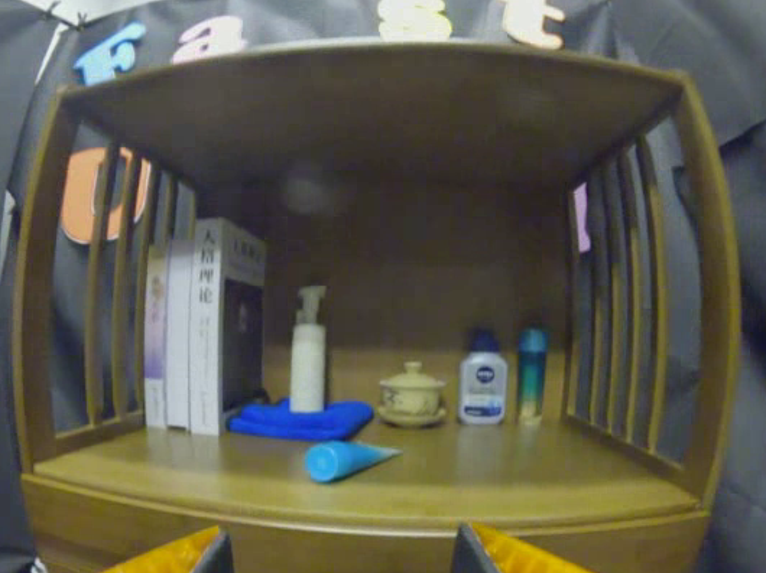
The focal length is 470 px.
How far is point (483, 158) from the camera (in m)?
0.508
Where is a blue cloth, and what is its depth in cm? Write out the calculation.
Location: (266, 420)
Edges: (232, 417), (367, 422)
Size in pixels = √((367 − 232)² + (422 − 417)²) = 135 px
Actual size ≈ 15.7 cm
Distance = focal length × actual size ÷ size in pixels = 470 × 15.7 ÷ 135 = 54.7 cm
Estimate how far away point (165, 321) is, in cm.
50.2
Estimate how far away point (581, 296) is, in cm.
55.8
